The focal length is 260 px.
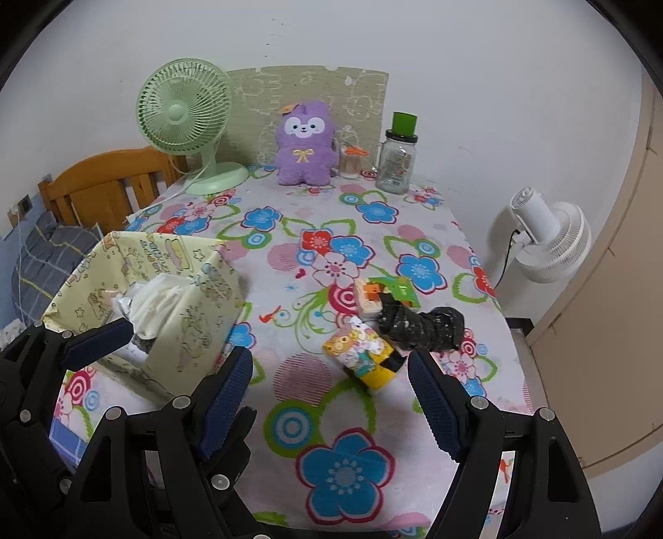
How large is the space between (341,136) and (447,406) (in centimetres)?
66.5

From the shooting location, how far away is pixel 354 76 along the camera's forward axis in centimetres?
46.4

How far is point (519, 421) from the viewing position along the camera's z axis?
0.060 m

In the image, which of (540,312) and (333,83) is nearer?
(333,83)

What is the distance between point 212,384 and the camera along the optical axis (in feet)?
0.274

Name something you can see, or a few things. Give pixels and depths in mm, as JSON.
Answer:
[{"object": "flower-patterned bench", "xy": [290, 232], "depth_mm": 405}, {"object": "pale yellow fabric box", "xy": [199, 315], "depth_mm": 197}, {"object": "purple plush toy", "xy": [305, 143], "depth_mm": 494}]

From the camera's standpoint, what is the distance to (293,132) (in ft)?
1.618

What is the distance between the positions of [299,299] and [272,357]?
83mm

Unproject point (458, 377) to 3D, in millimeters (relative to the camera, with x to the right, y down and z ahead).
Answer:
(143, 103, 245)

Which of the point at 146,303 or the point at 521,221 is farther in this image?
the point at 521,221

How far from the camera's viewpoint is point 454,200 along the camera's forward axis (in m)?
0.683

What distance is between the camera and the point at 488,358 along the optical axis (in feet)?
0.855

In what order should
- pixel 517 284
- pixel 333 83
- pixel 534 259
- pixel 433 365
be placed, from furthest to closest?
pixel 517 284
pixel 534 259
pixel 333 83
pixel 433 365

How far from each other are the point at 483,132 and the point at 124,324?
2.667 feet

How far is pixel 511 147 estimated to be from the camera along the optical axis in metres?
0.527

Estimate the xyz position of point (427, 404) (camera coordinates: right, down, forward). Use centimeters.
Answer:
(3.9, 4.9, 8.9)

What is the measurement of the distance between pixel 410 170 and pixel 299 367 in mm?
474

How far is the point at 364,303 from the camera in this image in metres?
0.282
